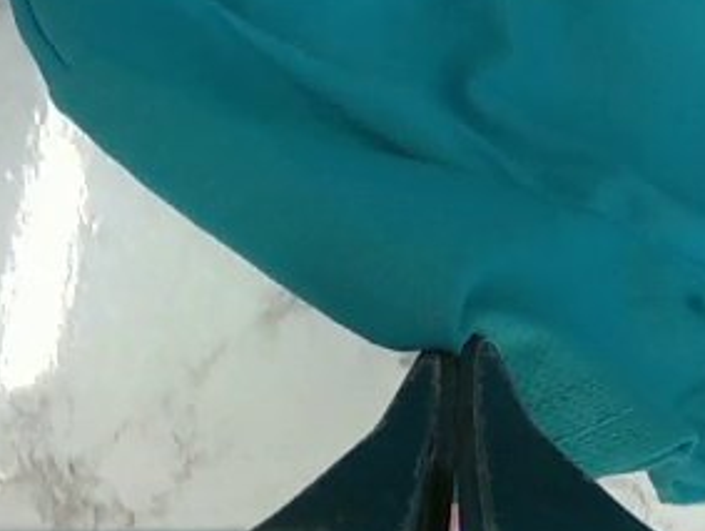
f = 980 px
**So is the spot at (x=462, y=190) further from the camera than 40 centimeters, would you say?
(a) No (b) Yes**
(a)

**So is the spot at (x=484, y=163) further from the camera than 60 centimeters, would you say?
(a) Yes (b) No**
(b)

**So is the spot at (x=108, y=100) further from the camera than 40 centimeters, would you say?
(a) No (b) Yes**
(a)

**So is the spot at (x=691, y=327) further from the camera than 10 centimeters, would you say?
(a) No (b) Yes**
(b)

